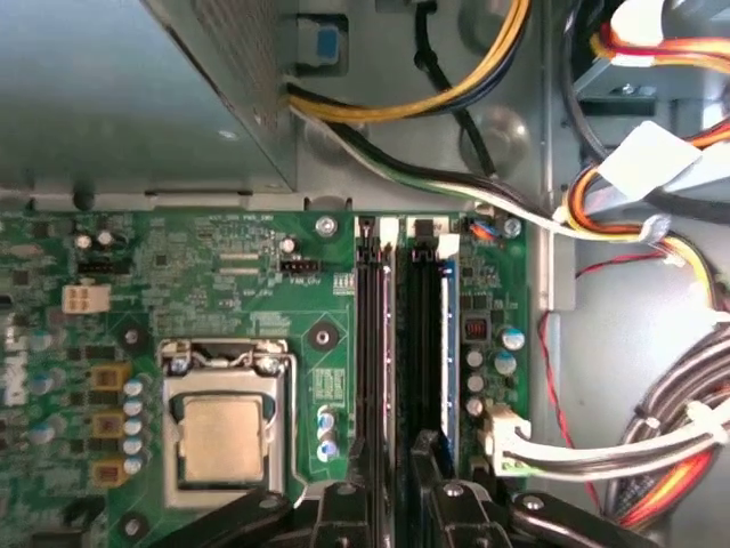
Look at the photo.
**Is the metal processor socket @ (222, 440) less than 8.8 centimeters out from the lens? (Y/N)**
N.

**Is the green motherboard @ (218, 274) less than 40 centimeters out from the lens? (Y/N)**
Y.

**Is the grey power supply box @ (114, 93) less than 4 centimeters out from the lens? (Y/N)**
N.

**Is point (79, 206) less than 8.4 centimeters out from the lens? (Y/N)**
N.

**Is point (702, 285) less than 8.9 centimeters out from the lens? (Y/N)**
N.

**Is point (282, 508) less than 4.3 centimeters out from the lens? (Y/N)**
N.

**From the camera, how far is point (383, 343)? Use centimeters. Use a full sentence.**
Relative to the camera, point (383, 343) sits at a depth of 17.0 centimeters.

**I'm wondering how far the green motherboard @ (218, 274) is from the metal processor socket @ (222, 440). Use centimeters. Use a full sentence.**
The vector from the metal processor socket @ (222, 440) to the green motherboard @ (218, 274) has a length of 6.4 centimeters.

